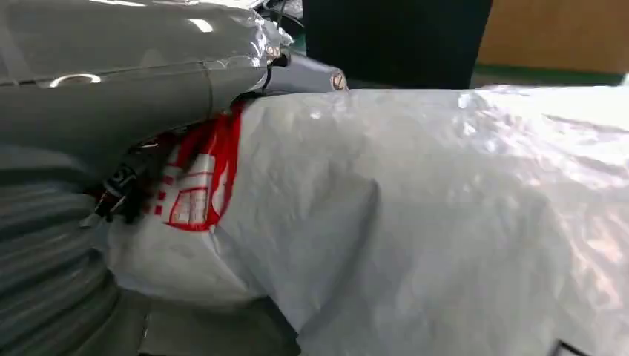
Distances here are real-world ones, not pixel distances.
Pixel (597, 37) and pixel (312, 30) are 31 centimeters apart.
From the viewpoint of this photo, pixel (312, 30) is 30 centimeters away.
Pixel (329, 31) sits 30 centimeters from the camera.
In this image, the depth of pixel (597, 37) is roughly 34 centimeters.
